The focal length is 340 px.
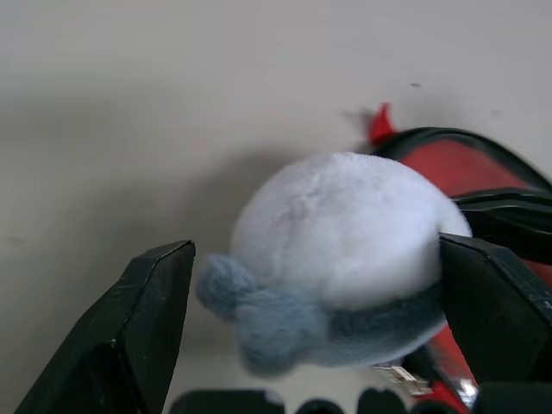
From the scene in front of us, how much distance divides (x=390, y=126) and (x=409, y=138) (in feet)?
0.042

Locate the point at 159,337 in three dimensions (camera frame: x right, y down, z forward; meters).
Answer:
(-0.025, 0.028, 0.073)

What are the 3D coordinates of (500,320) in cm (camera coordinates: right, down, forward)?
(4.8, 2.4, 7.1)

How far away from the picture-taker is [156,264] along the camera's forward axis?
76 mm

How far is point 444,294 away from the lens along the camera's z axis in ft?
0.301

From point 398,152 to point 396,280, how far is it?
111 mm

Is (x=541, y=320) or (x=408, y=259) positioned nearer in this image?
(x=541, y=320)

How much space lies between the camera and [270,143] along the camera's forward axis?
15.9 cm

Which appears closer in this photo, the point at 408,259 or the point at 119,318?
the point at 119,318

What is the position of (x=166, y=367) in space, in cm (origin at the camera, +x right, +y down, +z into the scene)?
(-2.4, 3.6, 7.5)

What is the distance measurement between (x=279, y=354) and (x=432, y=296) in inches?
1.76

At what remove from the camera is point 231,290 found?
0.082 m

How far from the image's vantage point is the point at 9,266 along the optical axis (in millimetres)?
100

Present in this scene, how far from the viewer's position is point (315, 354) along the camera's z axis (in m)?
0.082

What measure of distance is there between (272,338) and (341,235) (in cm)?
3.0

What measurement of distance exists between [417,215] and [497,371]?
41 millimetres

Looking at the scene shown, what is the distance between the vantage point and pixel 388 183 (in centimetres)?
9.5

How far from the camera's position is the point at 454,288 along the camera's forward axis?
8.7 cm

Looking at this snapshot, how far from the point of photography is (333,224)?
0.087 m

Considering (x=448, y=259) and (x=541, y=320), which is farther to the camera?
(x=448, y=259)

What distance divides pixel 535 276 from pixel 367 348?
0.041 m
